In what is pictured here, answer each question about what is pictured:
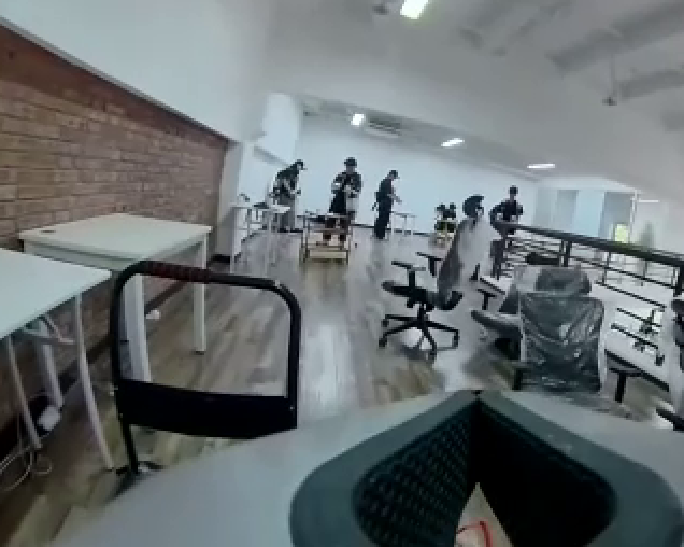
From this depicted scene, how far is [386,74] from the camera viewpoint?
139.89 inches

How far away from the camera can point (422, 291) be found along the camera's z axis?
2237 mm

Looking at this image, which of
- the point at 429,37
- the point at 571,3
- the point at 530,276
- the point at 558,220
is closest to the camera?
the point at 530,276

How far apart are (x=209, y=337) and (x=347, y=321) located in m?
1.056

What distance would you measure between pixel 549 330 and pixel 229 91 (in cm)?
324.3

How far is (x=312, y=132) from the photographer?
524.4 centimetres

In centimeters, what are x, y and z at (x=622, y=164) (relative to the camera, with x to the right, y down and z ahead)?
(436.8, -174.1, 364.3)

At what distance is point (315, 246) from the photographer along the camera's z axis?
15.931ft

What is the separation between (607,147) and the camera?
358.6cm

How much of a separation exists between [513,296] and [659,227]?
3125 mm

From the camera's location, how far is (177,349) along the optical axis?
6.743 ft

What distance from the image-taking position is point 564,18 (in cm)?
230.3

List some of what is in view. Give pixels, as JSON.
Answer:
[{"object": "hall", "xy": [338, 192]}]

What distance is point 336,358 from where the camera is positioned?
218.2cm

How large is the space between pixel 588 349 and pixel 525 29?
11.759 ft

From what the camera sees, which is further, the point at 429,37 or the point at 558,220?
the point at 558,220

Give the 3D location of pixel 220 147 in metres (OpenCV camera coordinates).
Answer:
(-1.361, -1.294, 3.489)
